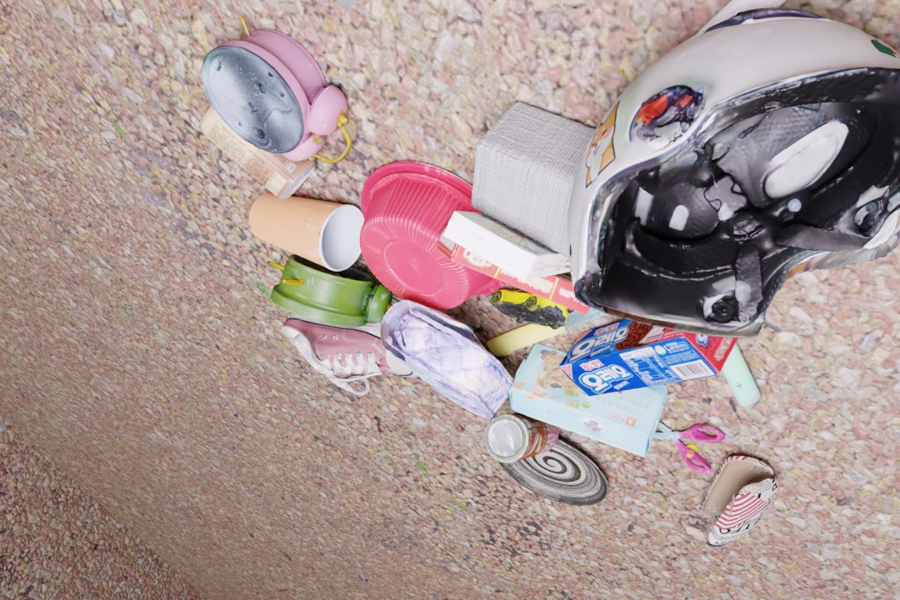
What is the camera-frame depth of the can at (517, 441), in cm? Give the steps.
Edges: (484, 438), (558, 438)
Real span parallel to the image plane ≈ 9.3 cm
Span in the image = 558 − 484 = 74 px
Focal length ≈ 760 px
Depth = focal length × real span ÷ span in the image = 760 × 9.3 ÷ 74 = 95.5 cm
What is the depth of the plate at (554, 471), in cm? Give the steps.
Edges: (501, 464), (607, 491)
Real span parallel to the image plane ≈ 15.7 cm
Span in the image = √((607 − 501)² + (491 − 464)²) = 109 px
Depth = focal length × real span ÷ span in the image = 760 × 15.7 ÷ 109 = 109.5 cm
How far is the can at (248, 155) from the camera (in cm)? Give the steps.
Edges: (199, 124), (305, 180)
Real span parallel to the image plane ≈ 13.1 cm
Span in the image = √((305 − 199)² + (180 − 124)²) = 120 px
Depth = focal length × real span ÷ span in the image = 760 × 13.1 ÷ 120 = 83.0 cm
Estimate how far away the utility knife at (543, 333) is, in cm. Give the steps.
Edges: (489, 350), (595, 309)
Real span parallel to the image plane ≈ 13.4 cm
Span in the image = √((595 − 489)² + (350 − 309)²) = 114 px
Depth = focal length × real span ÷ span in the image = 760 × 13.4 ÷ 114 = 89.3 cm
